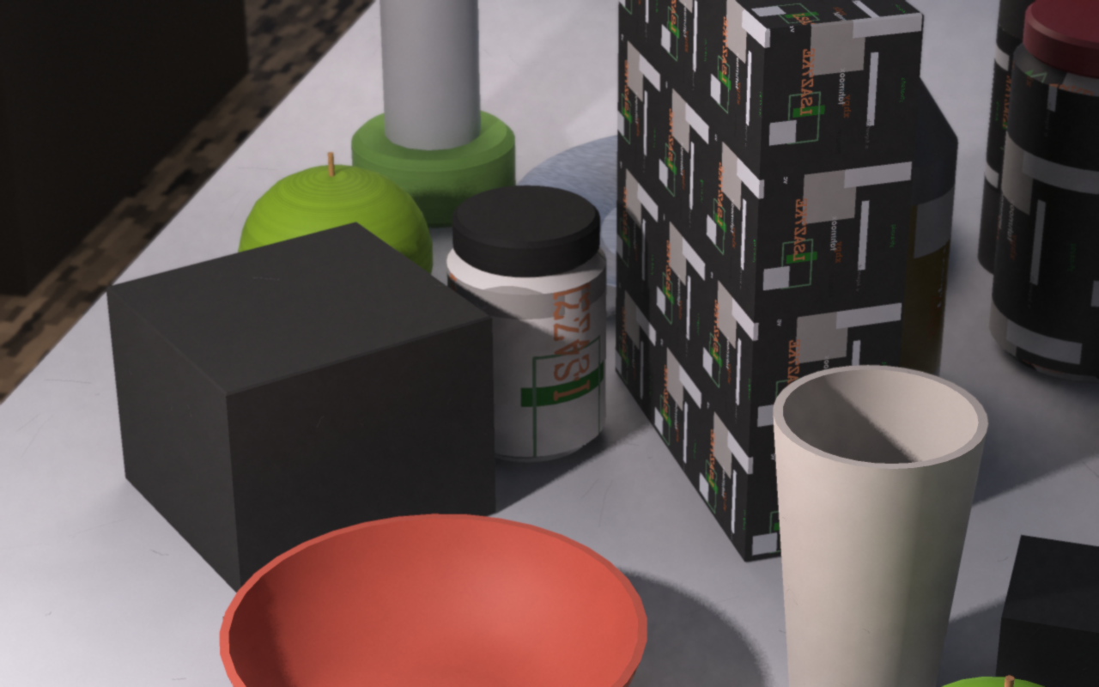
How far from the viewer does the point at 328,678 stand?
0.778m

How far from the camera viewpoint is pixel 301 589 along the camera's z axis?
788 mm

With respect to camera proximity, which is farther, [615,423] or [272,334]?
[615,423]

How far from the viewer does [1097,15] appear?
938 mm

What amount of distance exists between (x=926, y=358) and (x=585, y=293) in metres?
0.151

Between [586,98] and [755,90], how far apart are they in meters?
0.498

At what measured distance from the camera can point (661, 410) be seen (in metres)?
0.928

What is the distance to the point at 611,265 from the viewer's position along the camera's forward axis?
1.055 m

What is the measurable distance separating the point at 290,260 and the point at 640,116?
146 millimetres

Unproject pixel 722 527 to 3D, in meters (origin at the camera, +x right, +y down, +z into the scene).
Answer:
(0.065, 0.069, 0.872)

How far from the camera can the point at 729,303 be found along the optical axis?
32.67 inches

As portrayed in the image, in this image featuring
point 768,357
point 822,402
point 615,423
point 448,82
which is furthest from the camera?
point 448,82

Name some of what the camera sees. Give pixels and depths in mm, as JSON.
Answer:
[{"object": "box", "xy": [301, 395], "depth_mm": 812}]

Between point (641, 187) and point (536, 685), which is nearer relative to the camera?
point (536, 685)

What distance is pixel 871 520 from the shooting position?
2.317ft

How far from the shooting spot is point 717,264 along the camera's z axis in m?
0.837

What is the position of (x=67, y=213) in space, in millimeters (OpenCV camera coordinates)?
(-517, -139, 2500)

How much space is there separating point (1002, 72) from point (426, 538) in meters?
0.378
